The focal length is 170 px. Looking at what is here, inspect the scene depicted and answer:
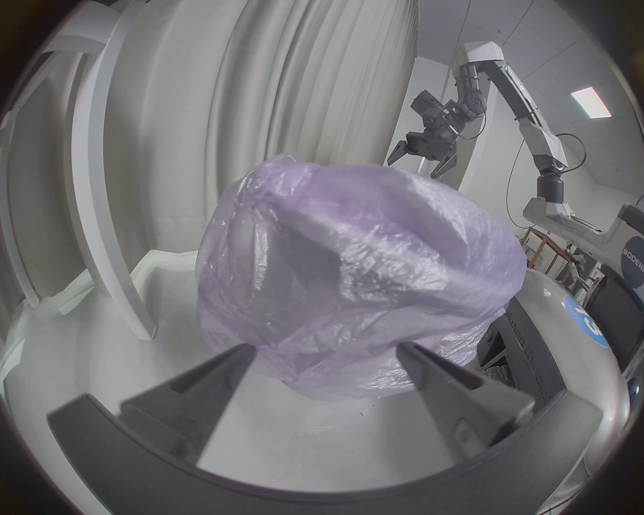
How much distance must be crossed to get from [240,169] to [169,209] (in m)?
0.182

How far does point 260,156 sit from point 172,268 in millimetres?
340

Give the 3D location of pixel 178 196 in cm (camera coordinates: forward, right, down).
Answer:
(26.7, -28.0, -12.0)

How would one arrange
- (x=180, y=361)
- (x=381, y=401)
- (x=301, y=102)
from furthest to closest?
(x=301, y=102), (x=381, y=401), (x=180, y=361)

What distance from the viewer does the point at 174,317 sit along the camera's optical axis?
229mm

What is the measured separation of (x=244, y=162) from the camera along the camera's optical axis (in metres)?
0.356

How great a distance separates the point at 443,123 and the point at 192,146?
46.7 centimetres

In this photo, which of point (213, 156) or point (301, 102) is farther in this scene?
point (301, 102)

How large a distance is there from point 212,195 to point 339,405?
1.632 ft

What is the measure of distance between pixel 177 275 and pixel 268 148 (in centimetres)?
38.4

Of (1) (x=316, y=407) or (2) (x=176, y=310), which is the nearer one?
(1) (x=316, y=407)

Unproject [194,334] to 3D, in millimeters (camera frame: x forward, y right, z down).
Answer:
(219, -197, 119)

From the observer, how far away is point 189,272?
323mm

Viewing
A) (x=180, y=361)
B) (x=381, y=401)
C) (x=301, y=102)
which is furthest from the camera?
(x=301, y=102)

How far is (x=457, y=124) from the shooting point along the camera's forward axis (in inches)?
9.06

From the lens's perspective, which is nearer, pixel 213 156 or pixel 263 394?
pixel 263 394

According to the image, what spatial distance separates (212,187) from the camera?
36.1 centimetres

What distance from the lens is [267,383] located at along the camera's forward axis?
0.648 feet

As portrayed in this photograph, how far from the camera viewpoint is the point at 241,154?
0.335 m

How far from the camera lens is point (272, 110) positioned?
330 mm

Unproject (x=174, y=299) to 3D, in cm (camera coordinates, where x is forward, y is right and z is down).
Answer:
(25.8, -27.4, 7.7)

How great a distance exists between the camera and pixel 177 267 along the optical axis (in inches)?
12.73

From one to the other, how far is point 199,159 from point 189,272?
235mm
